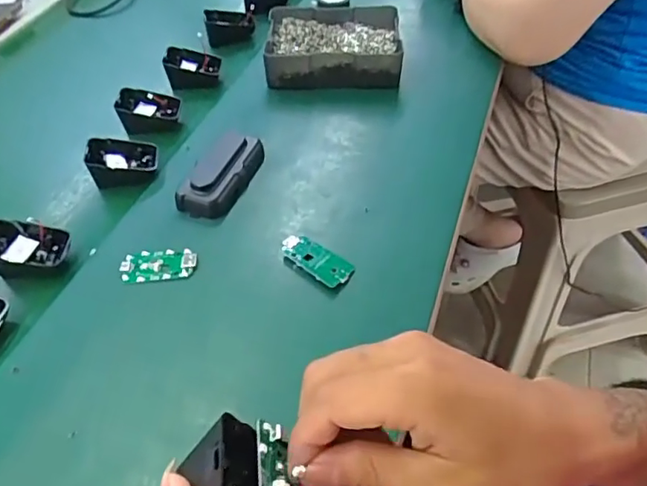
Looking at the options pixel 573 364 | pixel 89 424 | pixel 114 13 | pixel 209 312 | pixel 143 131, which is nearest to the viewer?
pixel 89 424

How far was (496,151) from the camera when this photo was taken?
0.812 metres

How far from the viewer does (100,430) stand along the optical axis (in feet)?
1.257

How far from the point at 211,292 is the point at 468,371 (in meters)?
0.268

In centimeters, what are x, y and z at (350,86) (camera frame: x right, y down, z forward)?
(3.2, -18.7, 63.7)

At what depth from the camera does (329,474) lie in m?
0.237

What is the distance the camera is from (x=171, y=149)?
57.6 centimetres

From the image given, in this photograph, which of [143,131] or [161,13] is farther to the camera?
[161,13]

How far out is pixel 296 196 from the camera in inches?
20.47

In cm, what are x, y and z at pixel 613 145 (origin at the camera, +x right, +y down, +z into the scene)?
(40.9, -13.9, 77.5)

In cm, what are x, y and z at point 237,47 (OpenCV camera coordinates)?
(-12.1, -27.4, 73.8)

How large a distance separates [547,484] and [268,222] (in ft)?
1.065

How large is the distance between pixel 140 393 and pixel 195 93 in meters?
0.392

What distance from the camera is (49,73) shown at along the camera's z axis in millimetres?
834

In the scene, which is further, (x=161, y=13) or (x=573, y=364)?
(x=573, y=364)

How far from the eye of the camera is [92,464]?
37.1 centimetres

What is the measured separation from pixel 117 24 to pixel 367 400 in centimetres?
84.3

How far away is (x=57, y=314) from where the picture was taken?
43.7 centimetres

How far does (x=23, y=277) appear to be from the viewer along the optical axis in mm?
481

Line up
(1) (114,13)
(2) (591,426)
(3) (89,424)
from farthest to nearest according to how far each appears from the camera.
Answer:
1. (1) (114,13)
2. (3) (89,424)
3. (2) (591,426)

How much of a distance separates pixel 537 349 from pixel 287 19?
769 millimetres

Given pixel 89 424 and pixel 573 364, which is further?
pixel 573 364

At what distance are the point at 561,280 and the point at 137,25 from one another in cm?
83.0
